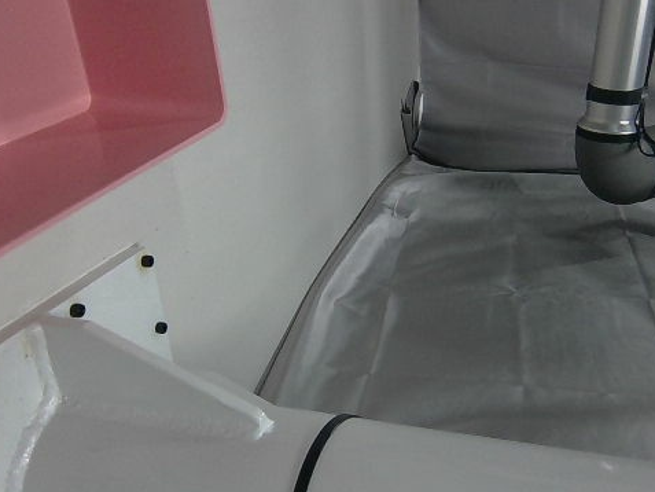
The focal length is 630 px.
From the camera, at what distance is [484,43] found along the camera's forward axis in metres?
1.36

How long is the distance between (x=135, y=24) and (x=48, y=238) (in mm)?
150

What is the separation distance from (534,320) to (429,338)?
0.496ft

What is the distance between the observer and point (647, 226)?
1079 millimetres

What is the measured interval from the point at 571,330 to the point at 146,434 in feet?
2.01

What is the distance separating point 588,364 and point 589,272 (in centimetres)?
23.1

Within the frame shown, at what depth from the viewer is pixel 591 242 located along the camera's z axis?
1.04 meters

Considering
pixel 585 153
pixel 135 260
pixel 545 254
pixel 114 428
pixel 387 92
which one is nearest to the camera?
pixel 114 428

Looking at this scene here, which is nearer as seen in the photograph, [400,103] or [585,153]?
[585,153]

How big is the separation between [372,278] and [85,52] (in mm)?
581

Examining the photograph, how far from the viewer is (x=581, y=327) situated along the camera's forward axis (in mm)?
827

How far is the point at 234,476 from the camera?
14.08 inches

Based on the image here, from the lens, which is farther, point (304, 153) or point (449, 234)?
point (449, 234)

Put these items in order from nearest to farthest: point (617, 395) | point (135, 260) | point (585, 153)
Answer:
point (135, 260) < point (617, 395) < point (585, 153)

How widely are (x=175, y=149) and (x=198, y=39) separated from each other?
0.260ft

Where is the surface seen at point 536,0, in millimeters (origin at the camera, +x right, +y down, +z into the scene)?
(429, -504, 1281)

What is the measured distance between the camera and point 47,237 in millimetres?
421

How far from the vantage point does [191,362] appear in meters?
0.60

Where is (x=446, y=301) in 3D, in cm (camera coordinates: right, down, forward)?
(17.0, 7.9, 89.4)

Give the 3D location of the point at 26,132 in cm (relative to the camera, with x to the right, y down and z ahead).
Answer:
(-18.6, -7.0, 40.2)

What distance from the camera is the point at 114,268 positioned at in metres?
0.48

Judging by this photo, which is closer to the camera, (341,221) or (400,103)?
(341,221)

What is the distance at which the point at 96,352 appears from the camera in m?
0.40
